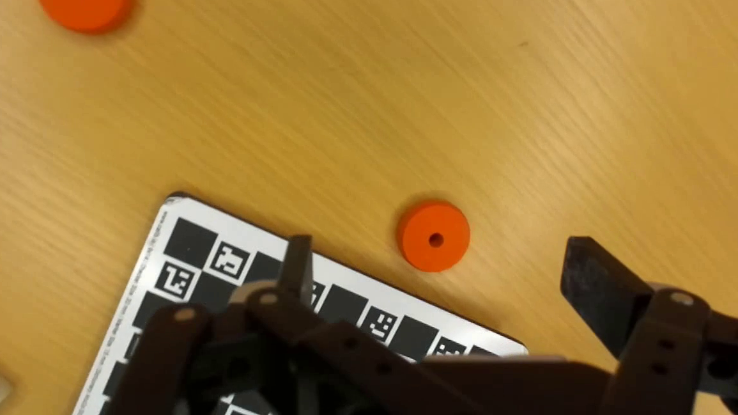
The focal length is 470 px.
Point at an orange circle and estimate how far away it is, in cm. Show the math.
Location: (434, 255)
Opposite edges: (395, 235), (470, 235)
Size in pixels = 470 - 395 = 75 px
True size ~ 3.8 cm
Distance from the camera = focal length * true size / size in pixels = 470 * 3.8 / 75 = 23.8 cm
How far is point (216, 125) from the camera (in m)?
0.218
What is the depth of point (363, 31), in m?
0.216
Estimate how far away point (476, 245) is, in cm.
24.6
